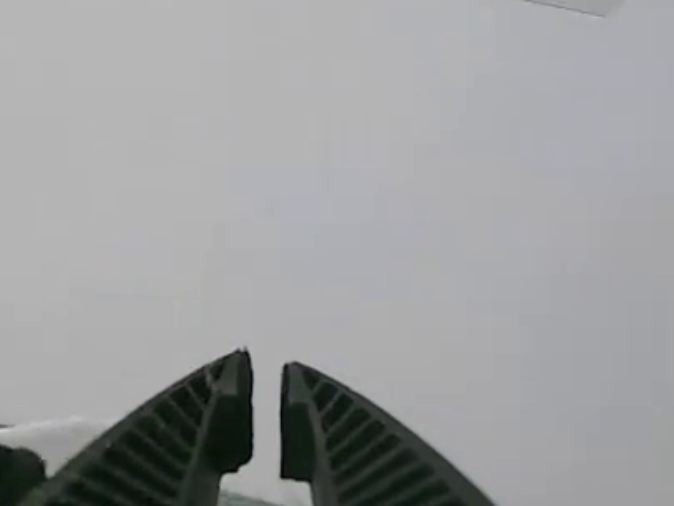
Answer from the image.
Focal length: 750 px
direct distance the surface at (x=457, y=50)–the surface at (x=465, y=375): 0.215 m
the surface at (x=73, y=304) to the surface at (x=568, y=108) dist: 0.368 m
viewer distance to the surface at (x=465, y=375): 0.511 m
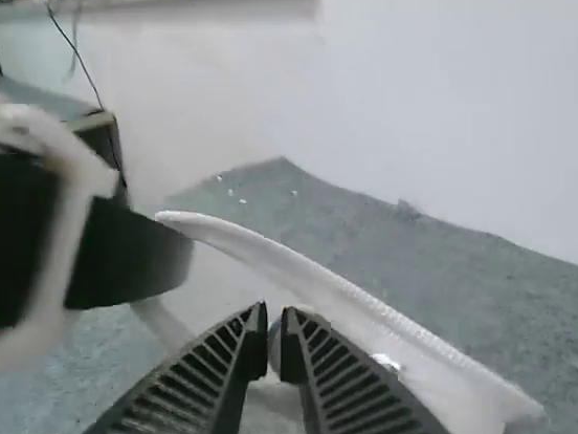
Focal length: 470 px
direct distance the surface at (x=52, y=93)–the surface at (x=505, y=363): 1.499 m
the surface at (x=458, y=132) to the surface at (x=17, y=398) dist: 0.434 m
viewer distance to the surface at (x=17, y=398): 0.327 m
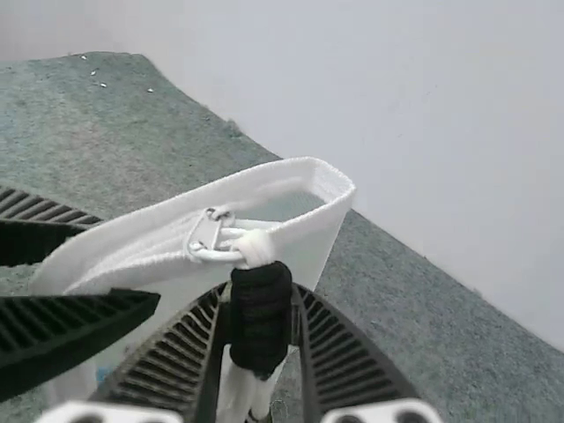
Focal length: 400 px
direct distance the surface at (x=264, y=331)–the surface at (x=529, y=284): 0.441 m
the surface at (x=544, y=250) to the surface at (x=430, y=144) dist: 0.169 m
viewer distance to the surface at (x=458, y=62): 0.411 m
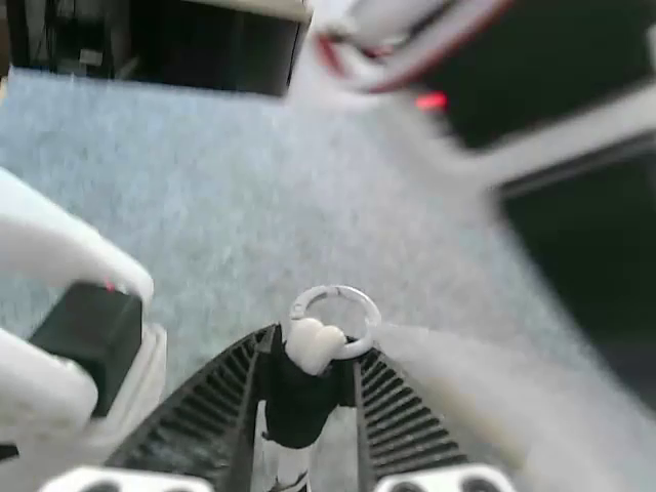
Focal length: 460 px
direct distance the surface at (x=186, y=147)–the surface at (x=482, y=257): 0.306 m
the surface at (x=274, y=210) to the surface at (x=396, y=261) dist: 0.117 m
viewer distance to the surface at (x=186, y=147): 0.456 m
